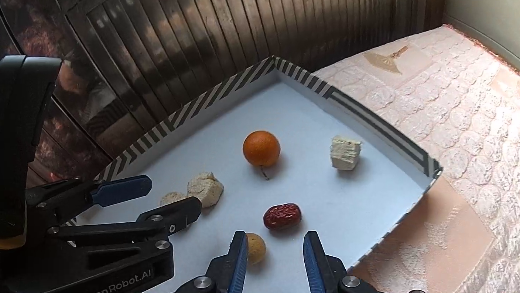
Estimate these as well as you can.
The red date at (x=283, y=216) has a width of 18 millimeters.
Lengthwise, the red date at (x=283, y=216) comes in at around 28 millimeters.
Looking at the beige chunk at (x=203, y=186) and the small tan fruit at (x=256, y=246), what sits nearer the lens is the small tan fruit.
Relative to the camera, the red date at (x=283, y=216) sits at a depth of 165 millimeters.
